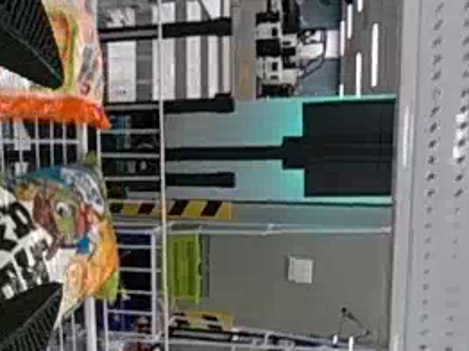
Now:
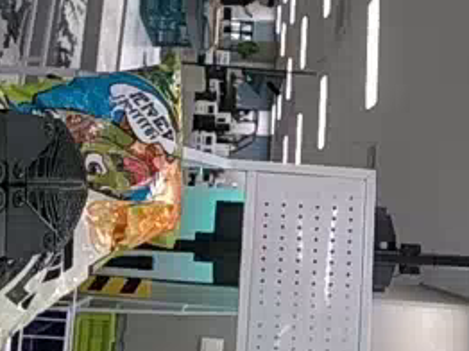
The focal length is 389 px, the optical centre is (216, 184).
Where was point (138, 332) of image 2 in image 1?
[222, 253]
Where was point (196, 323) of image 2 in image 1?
[282, 242]
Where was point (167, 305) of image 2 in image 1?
[251, 225]
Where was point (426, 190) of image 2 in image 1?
out of view
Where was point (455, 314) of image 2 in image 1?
out of view
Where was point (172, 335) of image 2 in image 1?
[258, 256]
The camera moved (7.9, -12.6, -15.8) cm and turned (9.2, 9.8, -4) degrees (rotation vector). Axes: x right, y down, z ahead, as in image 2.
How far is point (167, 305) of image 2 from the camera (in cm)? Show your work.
Same point in image 1: (251, 225)
Lens distortion: small
Corrected for the turn = (251, 225) rotated by (-9.2, -9.8, 4) degrees = (179, 290)
Shift in y = 290 − 305 = -15 px
Pixels from centre = 290 − 184 = 106 px
Depth = (focal length × move down − pixels from centre × move ahead) / shift = (389 × (-12.6) − 106 × (-15.8)) / (-15) = (-4901.4 − (-1674.8)) / (-15) = -3226.6 / (-15) = 215.1 cm
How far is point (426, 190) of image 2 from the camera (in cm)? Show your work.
Same point in image 1: out of view, so can't triangulate
Depth ≈ 279.4 cm
